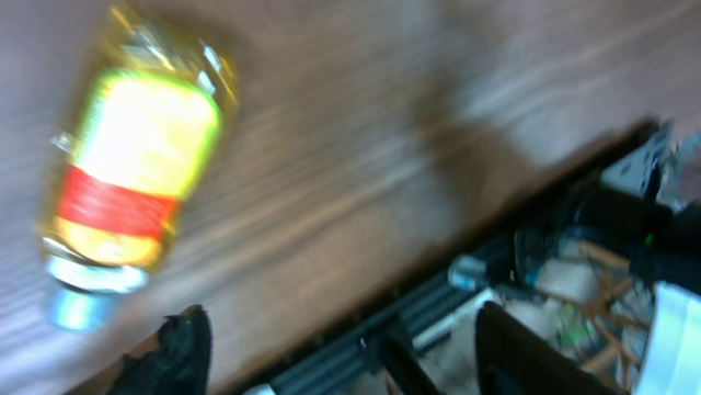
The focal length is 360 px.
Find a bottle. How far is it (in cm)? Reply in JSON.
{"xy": [151, 109], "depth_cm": 17.0}
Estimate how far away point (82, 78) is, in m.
0.175
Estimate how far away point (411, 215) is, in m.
0.301
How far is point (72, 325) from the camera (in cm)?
21.0
